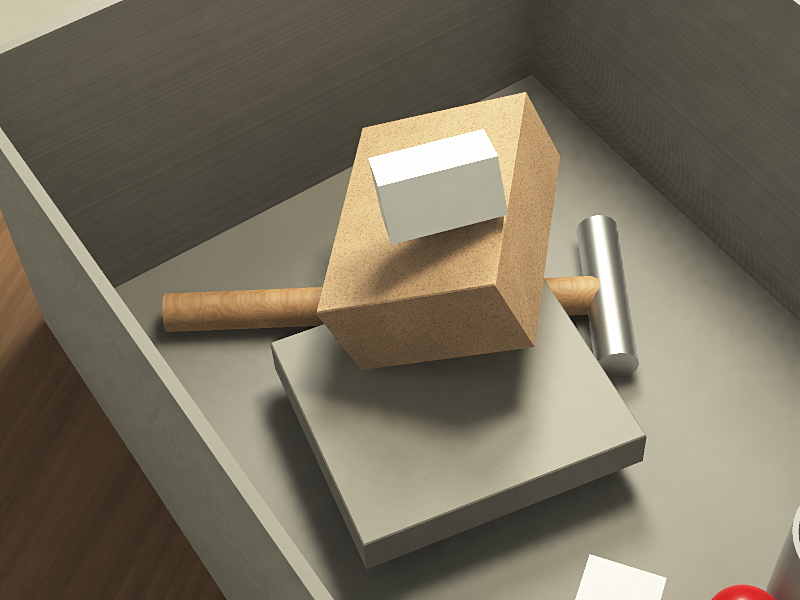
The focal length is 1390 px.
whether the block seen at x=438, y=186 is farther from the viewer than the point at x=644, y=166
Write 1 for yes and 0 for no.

0

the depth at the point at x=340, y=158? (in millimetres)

962 millimetres

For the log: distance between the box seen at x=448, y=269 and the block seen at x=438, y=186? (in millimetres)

48 millimetres

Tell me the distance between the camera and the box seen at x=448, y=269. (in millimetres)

751 millimetres

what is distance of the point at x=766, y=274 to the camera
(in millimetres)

888 millimetres

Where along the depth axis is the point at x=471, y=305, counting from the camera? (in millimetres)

747 millimetres

